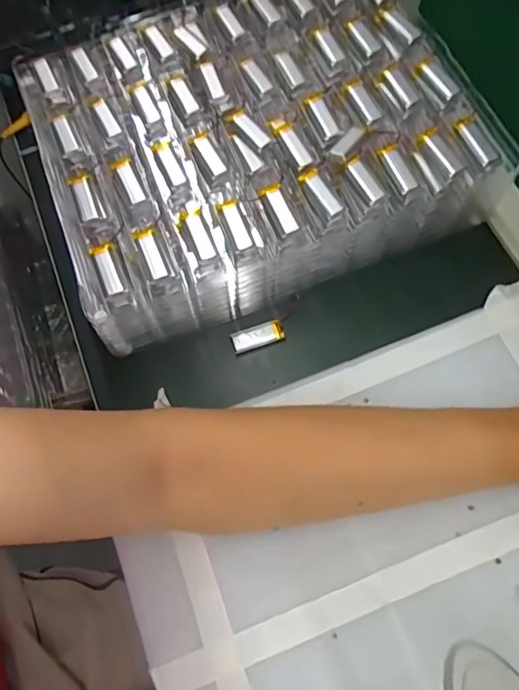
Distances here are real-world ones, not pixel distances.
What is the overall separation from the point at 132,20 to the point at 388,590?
0.485 m

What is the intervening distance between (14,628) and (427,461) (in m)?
0.361

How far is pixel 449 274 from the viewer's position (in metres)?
0.417

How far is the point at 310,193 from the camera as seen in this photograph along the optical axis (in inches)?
14.47

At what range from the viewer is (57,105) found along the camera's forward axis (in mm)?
415

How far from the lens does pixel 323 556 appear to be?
346mm

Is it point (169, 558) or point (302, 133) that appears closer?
point (169, 558)

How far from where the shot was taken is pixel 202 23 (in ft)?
1.480

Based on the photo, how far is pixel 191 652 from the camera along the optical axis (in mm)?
328

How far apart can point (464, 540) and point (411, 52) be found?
0.363 meters

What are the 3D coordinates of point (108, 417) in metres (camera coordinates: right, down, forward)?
(-0.085, 0.041, 0.295)

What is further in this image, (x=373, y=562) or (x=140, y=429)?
(x=373, y=562)

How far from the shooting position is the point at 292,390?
0.391 metres

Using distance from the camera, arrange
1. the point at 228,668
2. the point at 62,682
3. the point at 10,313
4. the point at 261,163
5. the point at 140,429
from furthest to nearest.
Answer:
the point at 10,313, the point at 62,682, the point at 261,163, the point at 228,668, the point at 140,429

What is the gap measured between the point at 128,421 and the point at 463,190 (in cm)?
28.5

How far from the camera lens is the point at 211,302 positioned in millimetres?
396

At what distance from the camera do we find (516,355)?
39.3 cm

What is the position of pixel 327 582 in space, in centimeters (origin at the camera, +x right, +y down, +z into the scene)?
(4.3, 15.3, 34.1)

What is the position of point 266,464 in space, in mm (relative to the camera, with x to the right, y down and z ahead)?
(4, 67, 299)

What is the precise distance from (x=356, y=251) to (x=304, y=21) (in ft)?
0.657

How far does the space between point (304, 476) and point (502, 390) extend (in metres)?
0.180

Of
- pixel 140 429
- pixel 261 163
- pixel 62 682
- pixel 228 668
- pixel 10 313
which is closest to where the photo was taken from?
pixel 140 429

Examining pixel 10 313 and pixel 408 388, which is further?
pixel 10 313
